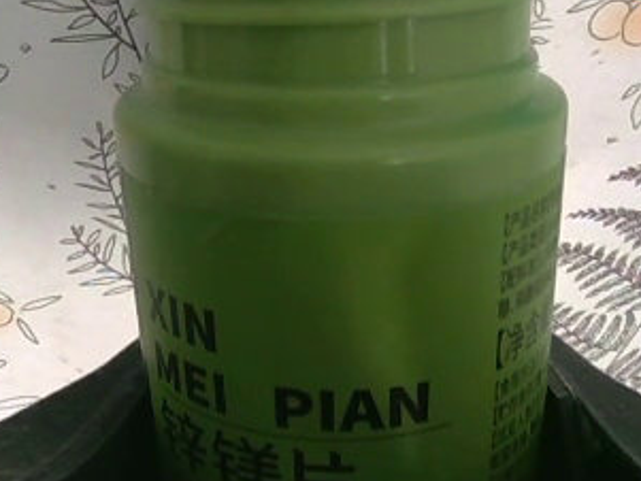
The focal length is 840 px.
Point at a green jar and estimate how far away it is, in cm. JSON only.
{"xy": [343, 120], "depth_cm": 7.3}
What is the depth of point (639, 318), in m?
0.225
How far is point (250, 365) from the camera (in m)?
0.081
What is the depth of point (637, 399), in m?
0.097
